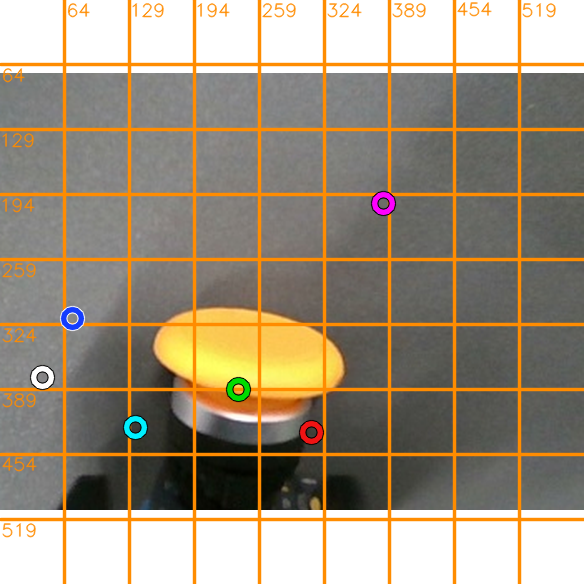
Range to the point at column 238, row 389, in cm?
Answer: 12.4 centimeters.
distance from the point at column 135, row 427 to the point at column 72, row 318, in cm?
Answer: 3.0 centimeters.
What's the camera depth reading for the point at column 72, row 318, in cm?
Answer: 14.7 centimeters.
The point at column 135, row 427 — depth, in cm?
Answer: 15.3 centimeters.
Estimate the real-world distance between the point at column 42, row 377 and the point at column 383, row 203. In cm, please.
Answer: 9.0 centimeters.
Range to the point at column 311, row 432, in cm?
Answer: 15.7 centimeters.
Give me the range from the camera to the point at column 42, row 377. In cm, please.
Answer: 14.9 centimeters.
